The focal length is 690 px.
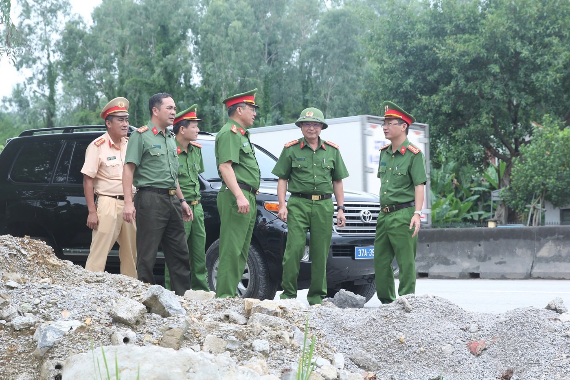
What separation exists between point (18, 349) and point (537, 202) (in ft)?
64.0

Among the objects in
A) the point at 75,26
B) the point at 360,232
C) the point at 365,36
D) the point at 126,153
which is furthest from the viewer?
the point at 75,26

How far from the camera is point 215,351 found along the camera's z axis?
12.6 ft

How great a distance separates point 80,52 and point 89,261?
4229cm

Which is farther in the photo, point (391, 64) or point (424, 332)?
point (391, 64)

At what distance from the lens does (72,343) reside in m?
3.67

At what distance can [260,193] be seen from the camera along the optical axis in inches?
278

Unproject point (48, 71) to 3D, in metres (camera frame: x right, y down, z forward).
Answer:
(-16.25, -8.11, 47.38)

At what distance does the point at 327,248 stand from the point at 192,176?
1565mm

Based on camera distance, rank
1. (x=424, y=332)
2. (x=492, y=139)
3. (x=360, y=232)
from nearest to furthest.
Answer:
1. (x=424, y=332)
2. (x=360, y=232)
3. (x=492, y=139)

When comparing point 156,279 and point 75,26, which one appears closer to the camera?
point 156,279

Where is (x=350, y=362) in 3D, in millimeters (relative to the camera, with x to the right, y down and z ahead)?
(402, 1052, 4215)

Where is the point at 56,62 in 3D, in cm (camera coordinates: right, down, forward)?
(-1556, -866, 4706)

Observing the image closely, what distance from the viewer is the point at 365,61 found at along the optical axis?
46.9 metres

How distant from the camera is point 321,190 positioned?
666 cm

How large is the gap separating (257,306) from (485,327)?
163 centimetres

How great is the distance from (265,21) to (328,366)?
46.2 meters

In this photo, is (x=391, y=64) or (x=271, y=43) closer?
(x=391, y=64)

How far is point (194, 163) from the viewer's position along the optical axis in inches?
282

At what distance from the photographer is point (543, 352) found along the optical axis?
4.26 m

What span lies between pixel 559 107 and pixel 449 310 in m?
19.7

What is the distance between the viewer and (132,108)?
1592 inches

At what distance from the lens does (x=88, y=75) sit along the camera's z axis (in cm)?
4712
